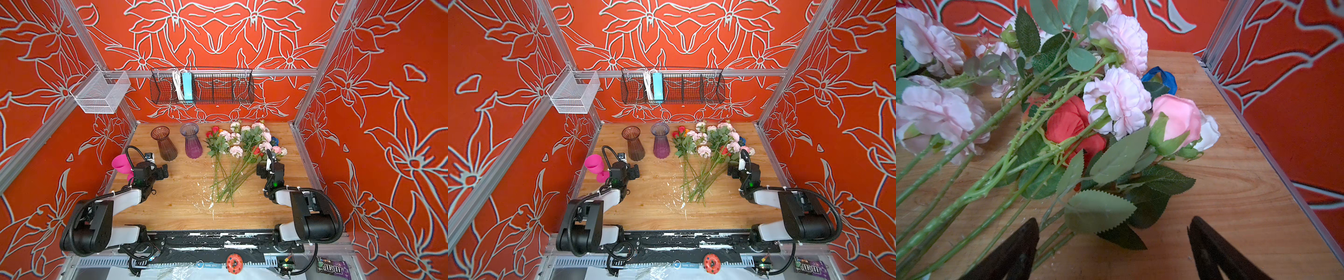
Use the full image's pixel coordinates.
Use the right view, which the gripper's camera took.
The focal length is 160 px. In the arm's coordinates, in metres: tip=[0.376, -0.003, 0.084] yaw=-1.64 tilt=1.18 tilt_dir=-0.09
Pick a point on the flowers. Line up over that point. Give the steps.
Flowers: at (1114, 109)
Spot straight below the gripper: (1108, 240)
Gap right in the picture: about 0.001 m
Gap up in the picture: about 0.087 m
Picture right, in the arm's axes = (cos(yaw), sin(yaw)) = (cos(-1.64), sin(-1.64)) = (-0.069, -0.998)
Picture up, in the arm's axes = (-sin(yaw), cos(yaw)) = (0.998, -0.069)
Move = gap right * picture right + gap up * picture up = 0.001 * (-0.069, -0.998) + 0.087 * (0.998, -0.069) = (0.087, -0.007) m
Goal = tip + move = (0.376, -0.003) + (0.087, -0.007) = (0.463, -0.010) m
Distance to move = sqrt(0.087^2 + (-0.007)^2) = 0.087 m
Already lined up (within 0.02 m)? 0.087 >= 0.02, so no
